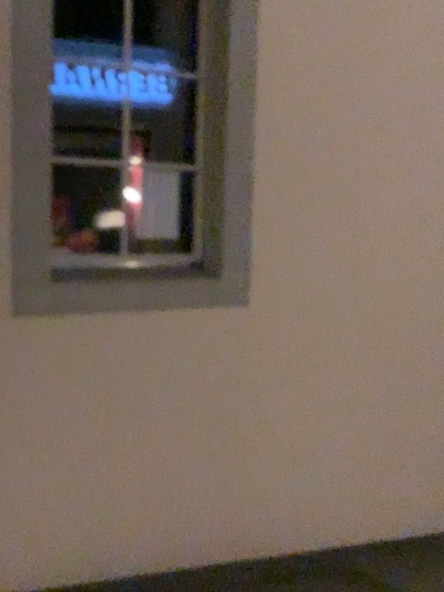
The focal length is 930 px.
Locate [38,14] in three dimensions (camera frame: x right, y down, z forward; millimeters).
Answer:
(-657, -1008, 3318)

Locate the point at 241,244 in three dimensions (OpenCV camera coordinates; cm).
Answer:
(8, -22, 394)

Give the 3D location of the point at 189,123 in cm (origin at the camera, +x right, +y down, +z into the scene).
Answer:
(-13, -73, 391)

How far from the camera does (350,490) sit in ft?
14.6

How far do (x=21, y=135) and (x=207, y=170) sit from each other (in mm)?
900

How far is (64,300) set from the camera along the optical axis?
11.4 ft

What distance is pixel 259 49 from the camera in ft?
12.9

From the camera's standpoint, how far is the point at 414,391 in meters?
4.65

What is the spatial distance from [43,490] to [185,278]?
1013 millimetres

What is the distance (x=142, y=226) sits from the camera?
3806 millimetres

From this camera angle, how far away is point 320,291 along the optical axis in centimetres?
424

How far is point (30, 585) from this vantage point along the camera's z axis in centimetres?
356

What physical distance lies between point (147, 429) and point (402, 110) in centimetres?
195

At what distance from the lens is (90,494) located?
11.9ft

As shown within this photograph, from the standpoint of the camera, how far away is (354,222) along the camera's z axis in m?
4.31
